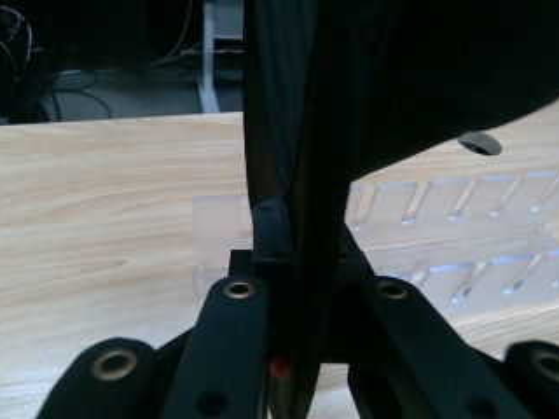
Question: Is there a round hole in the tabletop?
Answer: Yes, there is a round hole near the right side of the tabletop.

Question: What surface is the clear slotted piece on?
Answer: It is on a light wood-grain tabletop.

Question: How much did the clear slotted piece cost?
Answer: Can't tell from the photo.

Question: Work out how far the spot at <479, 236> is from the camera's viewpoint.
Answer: 31.3 cm

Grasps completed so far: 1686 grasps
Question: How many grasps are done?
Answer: 1686 grasps

